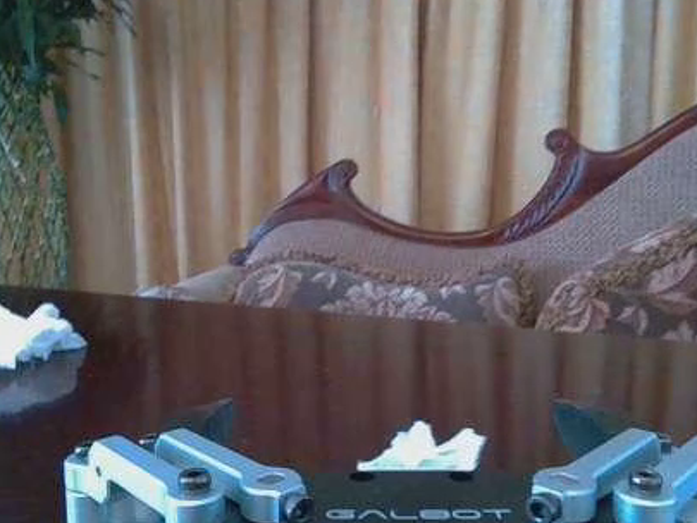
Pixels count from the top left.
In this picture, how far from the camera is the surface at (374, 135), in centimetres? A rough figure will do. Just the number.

235

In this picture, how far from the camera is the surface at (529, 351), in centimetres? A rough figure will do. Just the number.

47

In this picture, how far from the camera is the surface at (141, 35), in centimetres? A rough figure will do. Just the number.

255

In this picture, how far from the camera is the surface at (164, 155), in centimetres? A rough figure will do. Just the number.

263

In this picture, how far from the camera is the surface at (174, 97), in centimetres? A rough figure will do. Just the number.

254

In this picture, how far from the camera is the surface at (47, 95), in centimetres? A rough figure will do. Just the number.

217

